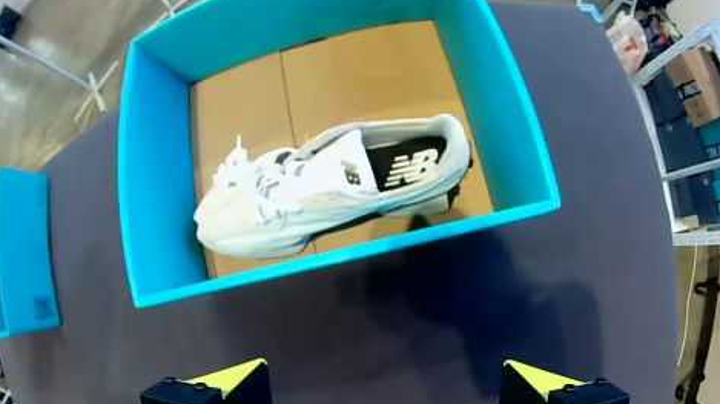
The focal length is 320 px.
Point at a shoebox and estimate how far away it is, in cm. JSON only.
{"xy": [192, 62], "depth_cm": 31.1}
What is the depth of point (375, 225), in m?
0.363
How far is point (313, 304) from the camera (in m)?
0.362
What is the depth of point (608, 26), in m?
0.978
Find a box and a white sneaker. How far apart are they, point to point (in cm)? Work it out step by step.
Box: at (292, 8), depth ~ 28.4 cm
White sneaker: at (264, 208), depth ~ 26.9 cm
Difference across the image ~ 24.0 cm
Depth difference = 28.4 - 26.9 = 1.5 cm
Distance = sqrt(difference across the image**2 + depth difference**2) = sqrt(24.0**2 + 1.5**2) = 24.0 cm
